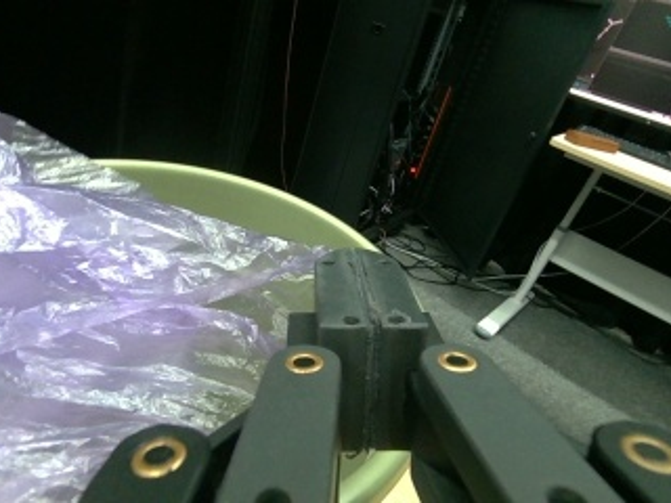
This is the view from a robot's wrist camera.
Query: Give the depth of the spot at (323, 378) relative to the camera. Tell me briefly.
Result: Roughly 0.07m.
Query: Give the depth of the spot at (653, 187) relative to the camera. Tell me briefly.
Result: Roughly 1.28m.
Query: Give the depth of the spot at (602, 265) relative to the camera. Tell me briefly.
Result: Roughly 1.79m.
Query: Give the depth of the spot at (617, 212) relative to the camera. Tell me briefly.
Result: Roughly 1.78m.
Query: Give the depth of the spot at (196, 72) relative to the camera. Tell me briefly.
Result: Roughly 1.45m.
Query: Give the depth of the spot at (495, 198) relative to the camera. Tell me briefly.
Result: Roughly 1.72m.
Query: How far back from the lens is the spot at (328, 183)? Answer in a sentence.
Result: I'd say 1.76m.
